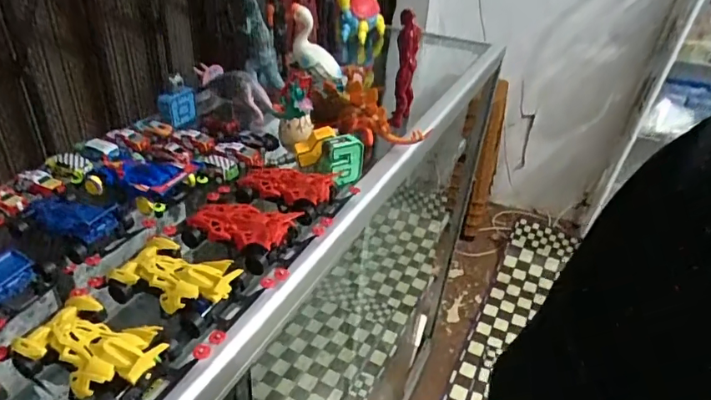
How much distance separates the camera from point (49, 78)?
34.36 inches

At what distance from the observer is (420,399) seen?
1.644 metres

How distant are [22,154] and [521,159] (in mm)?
2275

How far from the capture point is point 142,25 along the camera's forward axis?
99.9cm

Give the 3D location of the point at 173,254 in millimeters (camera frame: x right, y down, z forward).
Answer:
(-174, 52, 461)

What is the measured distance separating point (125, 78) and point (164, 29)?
0.135 metres

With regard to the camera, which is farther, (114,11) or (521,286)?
(521,286)

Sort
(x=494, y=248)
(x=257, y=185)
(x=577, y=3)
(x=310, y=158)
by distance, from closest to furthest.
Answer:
(x=257, y=185) < (x=310, y=158) < (x=577, y=3) < (x=494, y=248)

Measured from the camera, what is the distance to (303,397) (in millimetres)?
1585

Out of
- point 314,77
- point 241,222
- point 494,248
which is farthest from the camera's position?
point 494,248

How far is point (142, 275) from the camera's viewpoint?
430mm

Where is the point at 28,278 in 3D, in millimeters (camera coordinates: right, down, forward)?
(-288, 69, 414)

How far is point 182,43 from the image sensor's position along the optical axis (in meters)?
1.074

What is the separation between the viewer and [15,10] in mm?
766

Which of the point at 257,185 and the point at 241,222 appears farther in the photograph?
the point at 257,185

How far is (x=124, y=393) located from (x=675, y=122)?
2.179m

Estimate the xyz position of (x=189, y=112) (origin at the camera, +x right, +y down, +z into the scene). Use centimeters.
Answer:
(-25.9, -13.6, 75.9)

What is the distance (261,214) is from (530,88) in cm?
212.9

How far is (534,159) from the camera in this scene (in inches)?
102.58

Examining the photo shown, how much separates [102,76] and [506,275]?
1.835 metres

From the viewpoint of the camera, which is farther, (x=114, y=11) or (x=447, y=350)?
(x=447, y=350)

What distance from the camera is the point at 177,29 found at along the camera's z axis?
1057 mm

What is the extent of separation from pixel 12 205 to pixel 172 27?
637 millimetres
